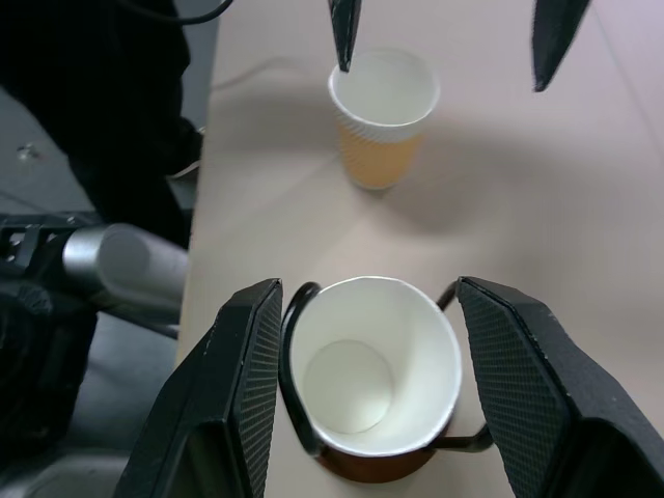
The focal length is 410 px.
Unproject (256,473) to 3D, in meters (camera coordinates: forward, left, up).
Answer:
(0.070, 0.012, -0.039)

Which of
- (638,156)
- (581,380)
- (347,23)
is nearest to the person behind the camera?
(581,380)

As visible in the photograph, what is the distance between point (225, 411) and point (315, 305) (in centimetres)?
12.9

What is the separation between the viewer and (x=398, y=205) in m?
0.323

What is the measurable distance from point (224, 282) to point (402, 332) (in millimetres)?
140

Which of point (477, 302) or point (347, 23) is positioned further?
point (347, 23)

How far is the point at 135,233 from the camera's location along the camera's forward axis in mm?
436

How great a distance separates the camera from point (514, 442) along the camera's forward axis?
2.95 inches

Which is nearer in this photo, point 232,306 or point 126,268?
point 232,306

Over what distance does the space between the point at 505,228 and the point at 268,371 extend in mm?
281

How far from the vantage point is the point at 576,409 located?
0.059 m

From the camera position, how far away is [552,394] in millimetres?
62

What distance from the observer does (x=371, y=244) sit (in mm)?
311

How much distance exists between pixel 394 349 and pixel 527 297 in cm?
16.0

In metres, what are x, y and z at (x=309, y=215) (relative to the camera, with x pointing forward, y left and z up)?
(0.319, 0.013, 0.026)

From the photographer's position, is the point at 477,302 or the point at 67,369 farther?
the point at 67,369

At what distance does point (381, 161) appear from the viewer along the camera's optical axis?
11.23 inches

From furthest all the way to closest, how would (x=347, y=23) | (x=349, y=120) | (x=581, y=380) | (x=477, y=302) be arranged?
(x=349, y=120) → (x=347, y=23) → (x=477, y=302) → (x=581, y=380)

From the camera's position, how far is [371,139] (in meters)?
0.265

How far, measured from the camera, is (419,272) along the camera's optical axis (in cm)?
30.2

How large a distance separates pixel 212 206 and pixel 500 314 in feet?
0.893

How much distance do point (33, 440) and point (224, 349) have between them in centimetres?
38.5

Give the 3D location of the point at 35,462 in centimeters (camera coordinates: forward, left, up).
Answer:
(33.5, 24.0, -17.7)
